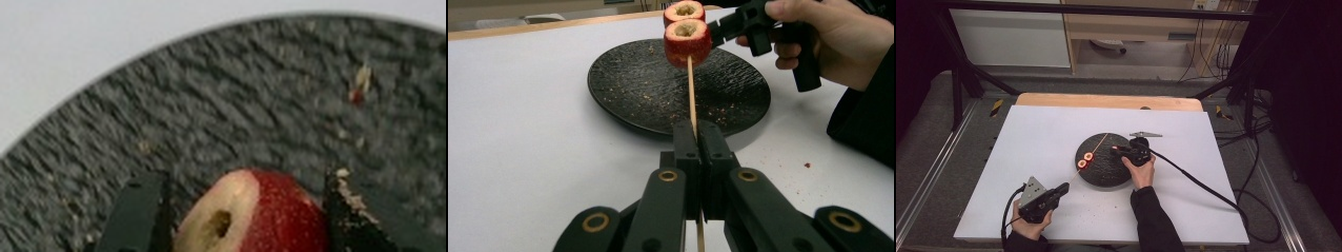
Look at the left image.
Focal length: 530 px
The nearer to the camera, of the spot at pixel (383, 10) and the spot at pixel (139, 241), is the spot at pixel (139, 241).
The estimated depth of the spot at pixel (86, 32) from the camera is 28.5 cm.
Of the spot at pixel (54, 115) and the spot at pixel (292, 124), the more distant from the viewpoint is the spot at pixel (54, 115).
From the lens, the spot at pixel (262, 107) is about 17.4 cm away.
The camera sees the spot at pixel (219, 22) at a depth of 24.1 cm.
